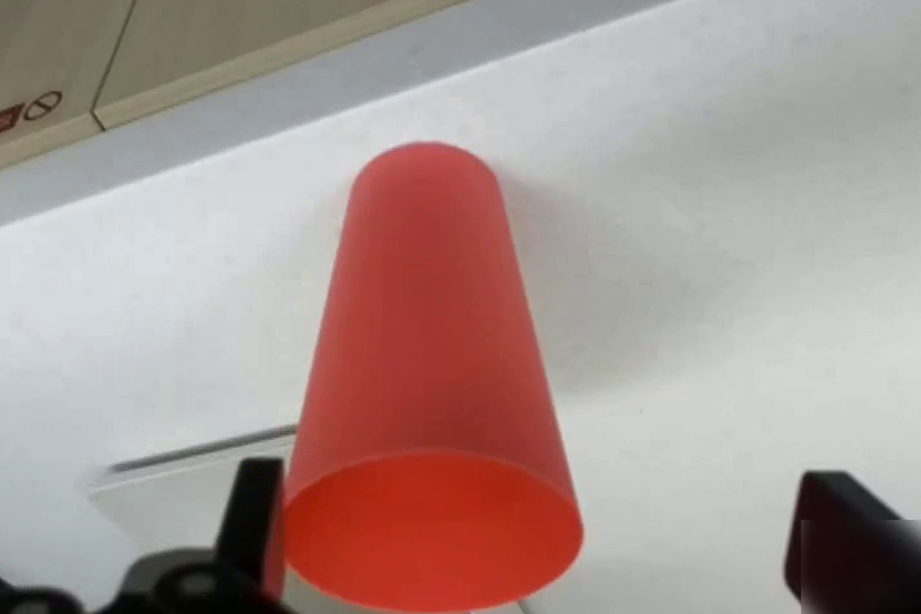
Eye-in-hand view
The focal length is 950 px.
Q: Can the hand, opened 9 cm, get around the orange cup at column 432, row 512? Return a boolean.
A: true
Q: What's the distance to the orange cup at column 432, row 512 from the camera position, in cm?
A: 28.0 cm
